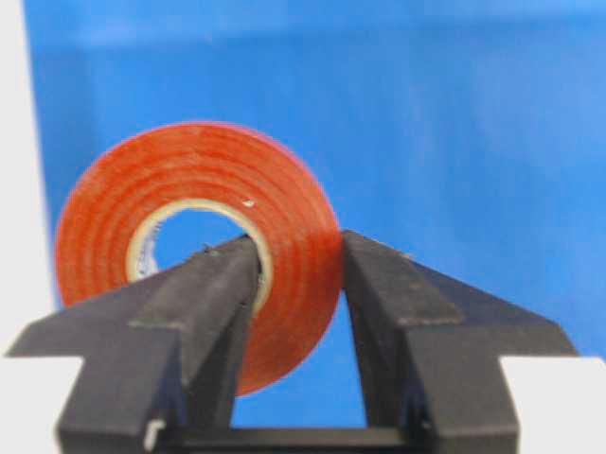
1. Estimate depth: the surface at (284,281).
The camera is 15.1 cm from the surface at (284,281).
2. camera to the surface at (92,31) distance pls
27.0 cm from the camera.
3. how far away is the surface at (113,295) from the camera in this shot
Maybe 10.7 cm.
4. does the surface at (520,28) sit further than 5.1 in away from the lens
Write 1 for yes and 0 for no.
1
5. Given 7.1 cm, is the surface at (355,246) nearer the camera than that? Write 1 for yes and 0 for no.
0
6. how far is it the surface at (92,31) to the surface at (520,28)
I get 19.4 cm.
